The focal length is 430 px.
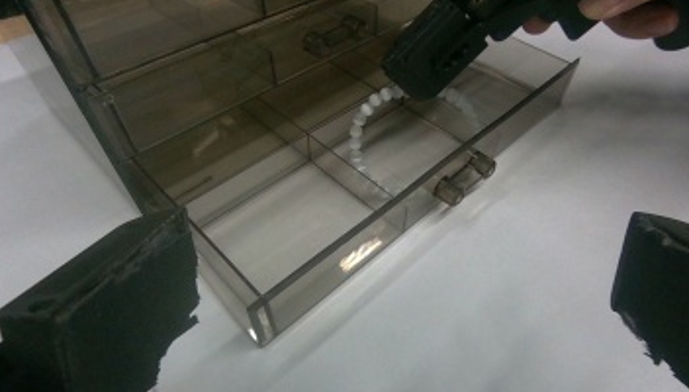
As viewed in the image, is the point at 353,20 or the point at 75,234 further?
the point at 353,20

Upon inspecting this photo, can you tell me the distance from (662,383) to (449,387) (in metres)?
0.077

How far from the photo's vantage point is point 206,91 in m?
0.185

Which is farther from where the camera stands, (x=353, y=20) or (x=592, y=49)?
(x=592, y=49)

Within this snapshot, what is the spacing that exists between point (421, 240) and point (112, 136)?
13.4 centimetres

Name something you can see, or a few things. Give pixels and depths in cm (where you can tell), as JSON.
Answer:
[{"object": "white bead bracelet", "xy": [365, 138]}, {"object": "pulled-out drawer", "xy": [380, 218], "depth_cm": 16.8}]

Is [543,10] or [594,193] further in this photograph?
[594,193]

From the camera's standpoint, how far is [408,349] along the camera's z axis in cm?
15.6

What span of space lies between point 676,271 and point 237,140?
0.696ft

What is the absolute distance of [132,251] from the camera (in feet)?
0.231

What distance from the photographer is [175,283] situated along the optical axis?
7.8cm

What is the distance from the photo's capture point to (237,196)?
0.693 ft

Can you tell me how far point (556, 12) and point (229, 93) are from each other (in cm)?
14.0

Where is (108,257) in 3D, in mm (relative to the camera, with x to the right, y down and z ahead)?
(-37, 10, 68)

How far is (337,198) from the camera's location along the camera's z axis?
8.21 inches

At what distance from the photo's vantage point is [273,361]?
0.154 metres

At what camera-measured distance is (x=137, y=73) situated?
0.161 meters

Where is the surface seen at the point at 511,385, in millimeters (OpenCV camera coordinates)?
(59, 67, 146)
